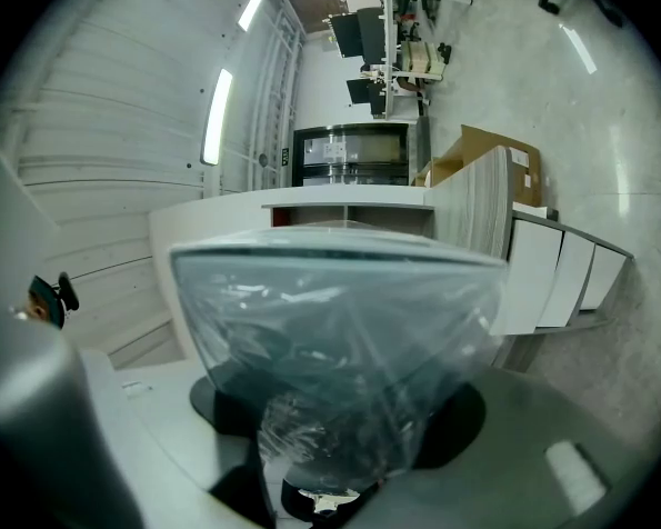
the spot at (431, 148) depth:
2.21 meters.
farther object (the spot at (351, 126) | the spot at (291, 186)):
The spot at (291, 186).
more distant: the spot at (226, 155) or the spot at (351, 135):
The spot at (351, 135).
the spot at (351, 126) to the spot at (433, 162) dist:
2.61 meters.
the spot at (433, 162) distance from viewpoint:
0.93 meters.
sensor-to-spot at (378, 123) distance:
2.51 meters.
